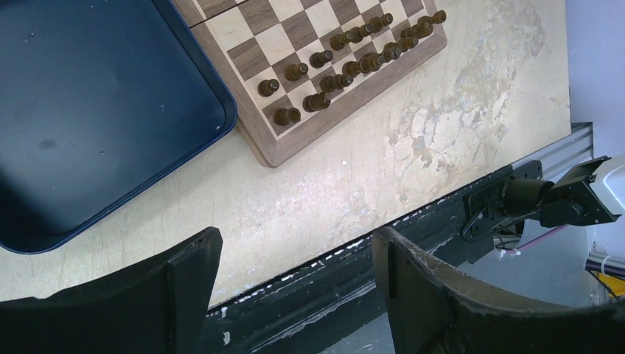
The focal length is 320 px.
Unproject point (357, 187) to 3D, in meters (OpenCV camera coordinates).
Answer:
(0.050, 0.009, 0.394)

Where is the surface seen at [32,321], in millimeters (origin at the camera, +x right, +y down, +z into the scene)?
(-44, 22, 49)

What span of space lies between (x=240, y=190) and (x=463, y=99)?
1.159ft

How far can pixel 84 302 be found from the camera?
2.41 inches

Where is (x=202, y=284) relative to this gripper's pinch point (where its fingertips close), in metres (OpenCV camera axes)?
(-0.036, 0.015, -0.027)

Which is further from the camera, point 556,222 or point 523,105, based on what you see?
point 523,105

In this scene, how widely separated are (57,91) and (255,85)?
156mm

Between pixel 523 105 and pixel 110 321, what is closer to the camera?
pixel 110 321

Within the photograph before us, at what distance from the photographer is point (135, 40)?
268 mm

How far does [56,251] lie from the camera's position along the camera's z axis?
0.259 m

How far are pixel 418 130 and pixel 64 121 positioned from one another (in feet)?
1.264

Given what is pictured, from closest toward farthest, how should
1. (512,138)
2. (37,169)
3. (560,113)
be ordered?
(37,169)
(512,138)
(560,113)

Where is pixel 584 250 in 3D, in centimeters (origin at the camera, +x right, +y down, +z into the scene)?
(58.4, 15.3, 68.3)

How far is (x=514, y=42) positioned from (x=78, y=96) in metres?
0.594

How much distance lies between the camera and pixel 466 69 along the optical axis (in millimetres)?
463

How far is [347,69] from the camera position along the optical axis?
33.0cm

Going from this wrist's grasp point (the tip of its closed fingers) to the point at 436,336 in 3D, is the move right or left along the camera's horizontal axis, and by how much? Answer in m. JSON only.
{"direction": "right", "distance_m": 0.038}

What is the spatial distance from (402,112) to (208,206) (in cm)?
26.8

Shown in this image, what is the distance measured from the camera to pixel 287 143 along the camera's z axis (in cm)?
31.7

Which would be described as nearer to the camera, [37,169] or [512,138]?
[37,169]

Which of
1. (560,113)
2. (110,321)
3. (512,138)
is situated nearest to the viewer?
(110,321)

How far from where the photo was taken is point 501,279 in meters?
0.547

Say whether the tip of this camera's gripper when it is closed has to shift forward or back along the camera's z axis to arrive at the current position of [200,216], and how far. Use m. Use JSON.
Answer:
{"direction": "forward", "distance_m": 0.162}

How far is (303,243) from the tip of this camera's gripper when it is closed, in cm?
22.3

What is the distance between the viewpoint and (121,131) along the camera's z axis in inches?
10.61

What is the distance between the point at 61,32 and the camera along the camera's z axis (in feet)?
0.803

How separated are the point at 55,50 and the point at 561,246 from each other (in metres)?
0.831
